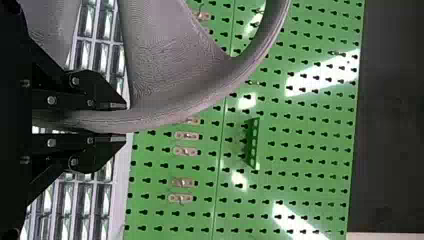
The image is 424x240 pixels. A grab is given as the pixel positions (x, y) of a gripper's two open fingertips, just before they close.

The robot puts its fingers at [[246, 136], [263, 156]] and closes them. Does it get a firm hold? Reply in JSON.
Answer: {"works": true}

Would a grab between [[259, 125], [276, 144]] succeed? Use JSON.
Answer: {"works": false, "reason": "finger_hits_object"}

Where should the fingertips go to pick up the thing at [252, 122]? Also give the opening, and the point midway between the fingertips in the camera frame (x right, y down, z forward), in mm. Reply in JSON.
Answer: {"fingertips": [[246, 138], [264, 142]], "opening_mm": 62, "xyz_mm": [136, 59, 693]}

